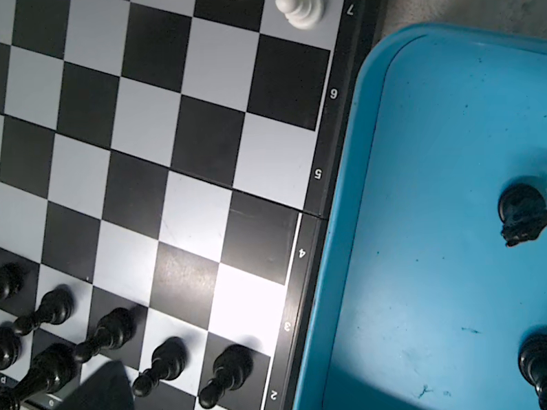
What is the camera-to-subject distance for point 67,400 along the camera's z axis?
9.6 cm

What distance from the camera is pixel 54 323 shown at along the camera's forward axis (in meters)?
0.258

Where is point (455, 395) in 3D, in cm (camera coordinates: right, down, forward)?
(8.0, 7.5, 20.5)

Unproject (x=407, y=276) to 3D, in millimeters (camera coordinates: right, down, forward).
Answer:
(59, 28, 200)

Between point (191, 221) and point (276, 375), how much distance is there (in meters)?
0.074

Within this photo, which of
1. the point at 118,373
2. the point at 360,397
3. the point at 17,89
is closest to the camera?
the point at 118,373

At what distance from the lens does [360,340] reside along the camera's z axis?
0.710 feet

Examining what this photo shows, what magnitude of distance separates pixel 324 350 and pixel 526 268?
87 millimetres

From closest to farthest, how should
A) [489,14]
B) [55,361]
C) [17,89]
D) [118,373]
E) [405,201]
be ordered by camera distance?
[118,373] → [489,14] → [405,201] → [17,89] → [55,361]

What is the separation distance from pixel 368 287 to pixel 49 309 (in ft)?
0.499

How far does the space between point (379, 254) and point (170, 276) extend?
0.317 feet

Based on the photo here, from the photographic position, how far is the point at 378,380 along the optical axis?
0.218 metres

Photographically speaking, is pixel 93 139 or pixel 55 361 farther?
pixel 55 361

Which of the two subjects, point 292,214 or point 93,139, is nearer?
point 292,214

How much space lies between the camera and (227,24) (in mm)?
192

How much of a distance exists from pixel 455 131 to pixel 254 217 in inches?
3.60

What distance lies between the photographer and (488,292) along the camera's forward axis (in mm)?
188

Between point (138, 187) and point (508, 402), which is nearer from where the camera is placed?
point (508, 402)

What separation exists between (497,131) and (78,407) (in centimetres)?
15.4

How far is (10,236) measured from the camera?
26.6 centimetres

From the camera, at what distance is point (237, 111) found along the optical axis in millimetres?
199

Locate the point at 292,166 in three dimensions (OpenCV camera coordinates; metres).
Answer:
(0.010, -0.016, 0.195)

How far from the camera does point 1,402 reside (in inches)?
9.64
